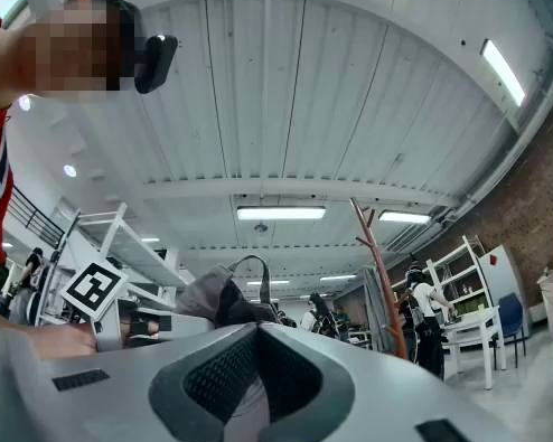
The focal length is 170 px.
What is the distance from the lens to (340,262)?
4.636 m

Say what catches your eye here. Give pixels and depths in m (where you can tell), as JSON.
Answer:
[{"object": "rack", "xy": [377, 273], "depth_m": 0.657}, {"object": "bag", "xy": [217, 294]}]

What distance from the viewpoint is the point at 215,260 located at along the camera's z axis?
3.888 m

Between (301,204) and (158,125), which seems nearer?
(158,125)

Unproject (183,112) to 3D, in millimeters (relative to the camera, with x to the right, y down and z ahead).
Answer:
(-895, -1100, 1391)

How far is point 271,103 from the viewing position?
1.462m

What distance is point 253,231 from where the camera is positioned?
313.2 cm

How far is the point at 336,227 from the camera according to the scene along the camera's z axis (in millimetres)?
3256

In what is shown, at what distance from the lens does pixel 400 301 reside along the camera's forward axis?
20.98 inches

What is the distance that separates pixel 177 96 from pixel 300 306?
5.822m

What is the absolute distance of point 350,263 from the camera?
474.9 centimetres

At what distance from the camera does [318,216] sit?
229.6 centimetres

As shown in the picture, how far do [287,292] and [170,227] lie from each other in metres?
3.912

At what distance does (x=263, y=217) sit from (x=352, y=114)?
5.171ft

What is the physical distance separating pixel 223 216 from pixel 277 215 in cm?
101.5

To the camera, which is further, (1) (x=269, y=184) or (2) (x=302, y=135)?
(1) (x=269, y=184)

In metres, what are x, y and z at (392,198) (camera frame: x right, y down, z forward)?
(1.826, -0.376, 2.432)

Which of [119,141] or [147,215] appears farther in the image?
[147,215]
